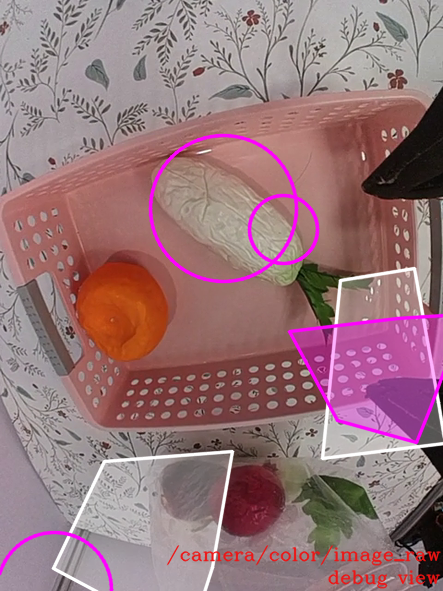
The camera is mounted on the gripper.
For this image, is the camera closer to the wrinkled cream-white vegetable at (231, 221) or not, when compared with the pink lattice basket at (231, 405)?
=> yes
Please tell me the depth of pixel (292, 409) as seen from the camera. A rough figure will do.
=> 0.22 m
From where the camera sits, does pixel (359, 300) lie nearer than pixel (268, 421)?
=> no
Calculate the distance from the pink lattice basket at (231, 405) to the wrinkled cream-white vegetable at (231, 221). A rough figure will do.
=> 0.14 m
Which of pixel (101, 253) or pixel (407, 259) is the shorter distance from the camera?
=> pixel (407, 259)
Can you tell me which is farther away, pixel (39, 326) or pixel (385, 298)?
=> pixel (385, 298)
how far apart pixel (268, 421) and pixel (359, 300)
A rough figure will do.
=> 0.13 m
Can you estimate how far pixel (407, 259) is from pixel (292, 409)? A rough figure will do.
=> 0.14 m
